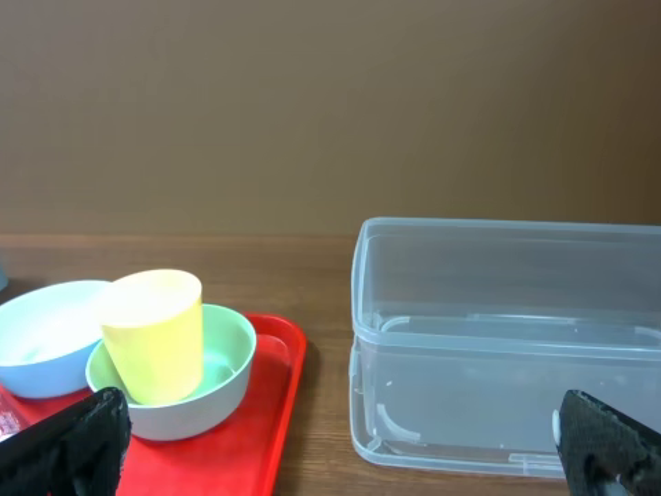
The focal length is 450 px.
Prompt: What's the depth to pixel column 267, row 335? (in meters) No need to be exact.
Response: about 0.42 m

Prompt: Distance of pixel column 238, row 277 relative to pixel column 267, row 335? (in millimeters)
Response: about 129 mm

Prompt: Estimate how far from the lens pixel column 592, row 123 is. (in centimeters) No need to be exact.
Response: about 54 cm

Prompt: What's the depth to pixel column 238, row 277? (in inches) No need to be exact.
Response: about 21 in

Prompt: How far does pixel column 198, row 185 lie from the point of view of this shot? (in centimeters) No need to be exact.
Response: about 61 cm

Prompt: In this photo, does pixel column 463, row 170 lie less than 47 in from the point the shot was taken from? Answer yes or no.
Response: yes

